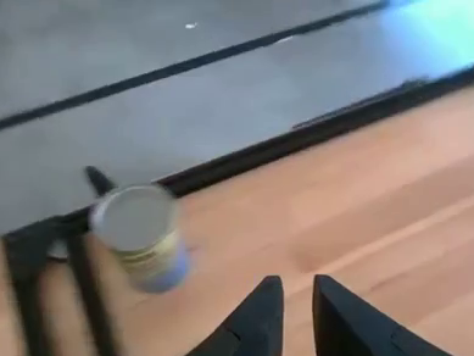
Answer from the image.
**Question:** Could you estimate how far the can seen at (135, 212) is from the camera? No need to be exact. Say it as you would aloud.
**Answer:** Thirty-three centimetres.

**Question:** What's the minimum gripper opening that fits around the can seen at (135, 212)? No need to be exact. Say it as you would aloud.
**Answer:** Six centimetres.

